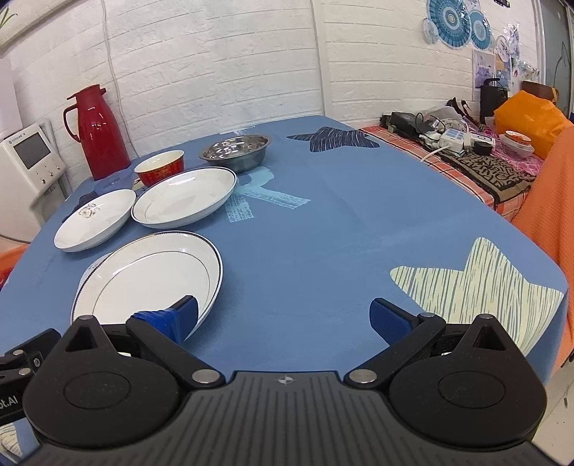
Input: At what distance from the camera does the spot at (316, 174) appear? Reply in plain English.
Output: The spot at (316, 174) sits 45.0 cm from the camera.
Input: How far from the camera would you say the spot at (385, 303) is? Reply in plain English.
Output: The spot at (385, 303) is at a depth of 12.1 cm.
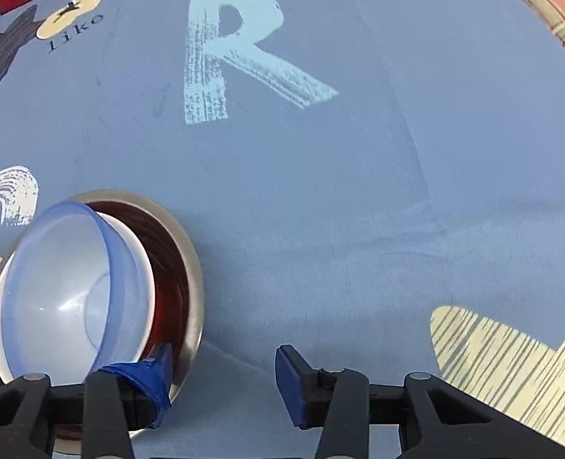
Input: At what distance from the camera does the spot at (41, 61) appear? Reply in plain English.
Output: The spot at (41, 61) sits 38.8 cm from the camera.
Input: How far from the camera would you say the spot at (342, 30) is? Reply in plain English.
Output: The spot at (342, 30) is at a depth of 31.4 cm.
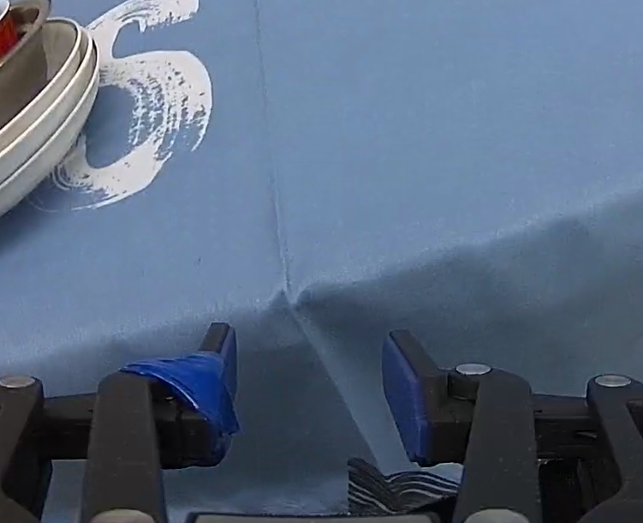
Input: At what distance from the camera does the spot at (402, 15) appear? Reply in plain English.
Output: The spot at (402, 15) sits 30.3 cm from the camera.
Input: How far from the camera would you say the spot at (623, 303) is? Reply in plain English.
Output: The spot at (623, 303) is at a depth of 21.6 cm.
